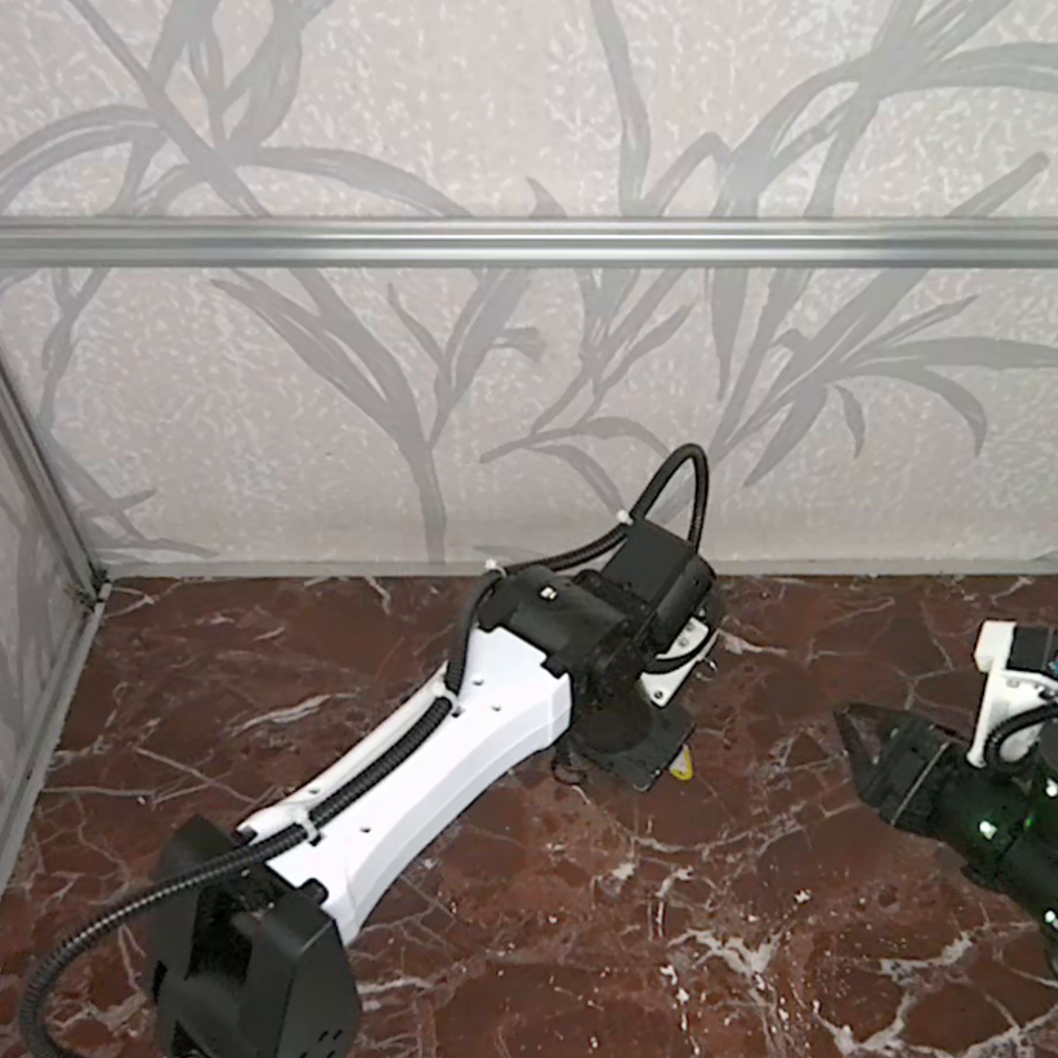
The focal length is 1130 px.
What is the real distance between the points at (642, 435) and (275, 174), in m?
0.421
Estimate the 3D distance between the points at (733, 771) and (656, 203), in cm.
51.5
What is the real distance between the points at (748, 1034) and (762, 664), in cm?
39.5
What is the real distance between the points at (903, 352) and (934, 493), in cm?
18.8
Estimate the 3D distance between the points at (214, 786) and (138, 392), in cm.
38.9
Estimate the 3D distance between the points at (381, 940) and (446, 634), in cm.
35.4
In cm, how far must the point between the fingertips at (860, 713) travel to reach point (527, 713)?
28.6
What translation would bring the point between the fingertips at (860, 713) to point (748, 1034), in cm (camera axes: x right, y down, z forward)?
-5.5, 26.4, 14.1
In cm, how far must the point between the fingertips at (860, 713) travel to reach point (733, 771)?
31.8
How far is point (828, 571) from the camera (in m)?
1.259
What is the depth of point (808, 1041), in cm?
91.0
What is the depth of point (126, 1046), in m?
0.907
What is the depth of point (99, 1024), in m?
0.914
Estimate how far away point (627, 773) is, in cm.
77.3
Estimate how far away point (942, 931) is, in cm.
97.7
